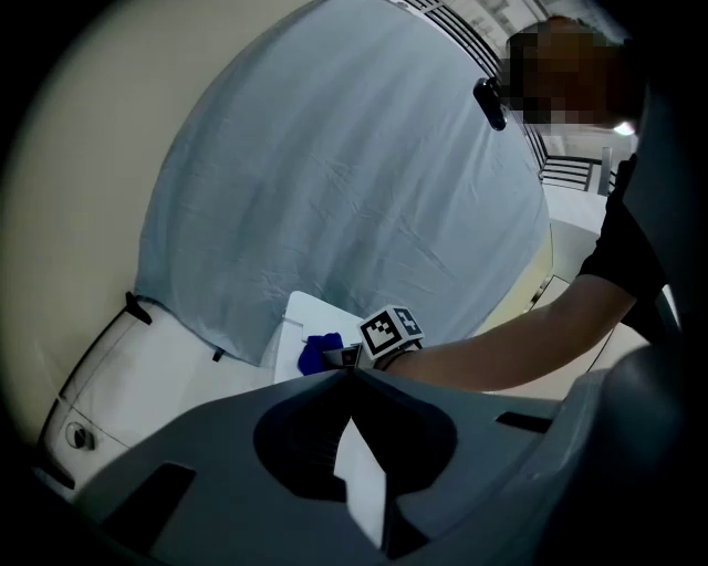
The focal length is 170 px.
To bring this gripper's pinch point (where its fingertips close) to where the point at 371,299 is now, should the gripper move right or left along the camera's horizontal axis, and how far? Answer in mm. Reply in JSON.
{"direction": "right", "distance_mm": 62}

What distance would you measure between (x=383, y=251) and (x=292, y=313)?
384mm

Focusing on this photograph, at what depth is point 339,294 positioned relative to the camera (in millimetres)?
642

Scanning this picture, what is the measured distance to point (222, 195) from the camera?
1.429 ft

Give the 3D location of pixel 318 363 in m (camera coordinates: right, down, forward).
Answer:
(-0.072, 0.168, 0.313)

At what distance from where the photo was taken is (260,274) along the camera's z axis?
0.55 metres

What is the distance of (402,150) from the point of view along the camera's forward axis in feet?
1.52

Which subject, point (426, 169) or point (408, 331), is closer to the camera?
point (408, 331)

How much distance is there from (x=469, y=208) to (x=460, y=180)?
123 mm

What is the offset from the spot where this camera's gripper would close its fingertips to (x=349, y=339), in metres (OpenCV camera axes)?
(-0.022, 0.117, 0.350)

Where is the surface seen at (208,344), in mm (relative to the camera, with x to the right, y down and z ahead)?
(-669, 296, 596)

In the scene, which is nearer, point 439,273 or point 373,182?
point 373,182

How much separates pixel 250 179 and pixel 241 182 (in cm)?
3.3

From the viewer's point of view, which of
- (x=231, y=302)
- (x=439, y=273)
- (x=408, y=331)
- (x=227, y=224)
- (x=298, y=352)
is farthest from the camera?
(x=439, y=273)

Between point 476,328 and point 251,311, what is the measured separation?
1.37 metres

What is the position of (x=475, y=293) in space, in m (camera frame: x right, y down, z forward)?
(0.671, 0.074, 0.805)

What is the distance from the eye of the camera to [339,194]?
0.51 meters

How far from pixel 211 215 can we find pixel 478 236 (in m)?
1.07

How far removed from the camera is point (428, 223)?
0.59m

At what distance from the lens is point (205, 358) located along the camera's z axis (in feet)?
1.76

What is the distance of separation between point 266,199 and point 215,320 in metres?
0.54

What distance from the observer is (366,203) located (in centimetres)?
53.2

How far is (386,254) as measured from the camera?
61.3cm

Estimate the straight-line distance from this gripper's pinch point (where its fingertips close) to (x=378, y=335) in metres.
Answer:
0.15

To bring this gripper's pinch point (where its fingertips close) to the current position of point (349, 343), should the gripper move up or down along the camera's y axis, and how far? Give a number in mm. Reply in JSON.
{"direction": "down", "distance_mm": 123}

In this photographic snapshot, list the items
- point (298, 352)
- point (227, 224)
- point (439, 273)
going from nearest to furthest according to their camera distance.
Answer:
point (298, 352) → point (227, 224) → point (439, 273)

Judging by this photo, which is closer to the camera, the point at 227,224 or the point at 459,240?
the point at 227,224
